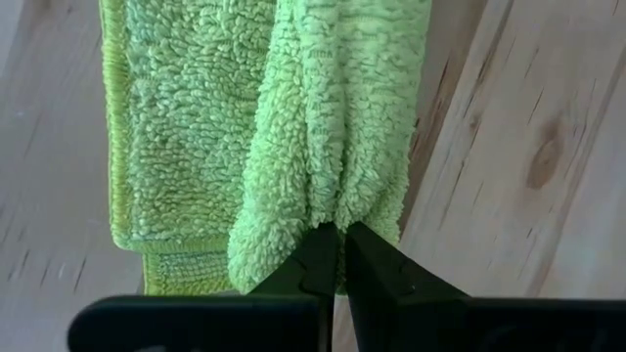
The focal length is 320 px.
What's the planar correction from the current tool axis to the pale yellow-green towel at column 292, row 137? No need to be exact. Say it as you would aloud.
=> seventeen millimetres to the left, thirty-four millimetres up
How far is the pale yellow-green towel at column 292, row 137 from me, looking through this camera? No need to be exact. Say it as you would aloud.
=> ninety-nine millimetres
